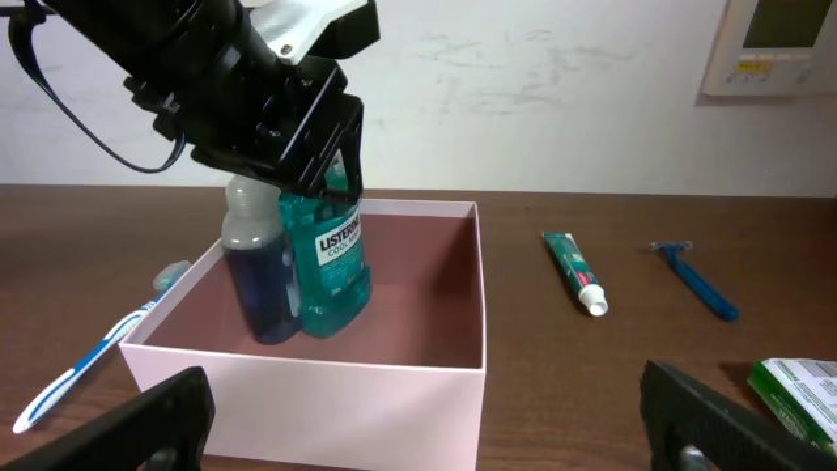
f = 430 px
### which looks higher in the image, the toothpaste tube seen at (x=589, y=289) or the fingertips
The toothpaste tube seen at (x=589, y=289) is higher in the image.

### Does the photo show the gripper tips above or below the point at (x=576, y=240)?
The gripper tips appear below the point at (x=576, y=240) in the photo.

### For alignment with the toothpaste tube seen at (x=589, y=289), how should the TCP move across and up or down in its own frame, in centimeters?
Move 15.5 centimeters right and 13.2 centimeters down.

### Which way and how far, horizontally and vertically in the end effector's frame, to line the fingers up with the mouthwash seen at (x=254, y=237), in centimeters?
Move 11.8 centimeters left and 5.9 centimeters down.

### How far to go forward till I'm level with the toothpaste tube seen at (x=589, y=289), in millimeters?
Close to 254 millimeters.

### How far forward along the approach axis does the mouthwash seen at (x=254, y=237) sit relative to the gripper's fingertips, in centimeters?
Something like 20.7 centimeters.

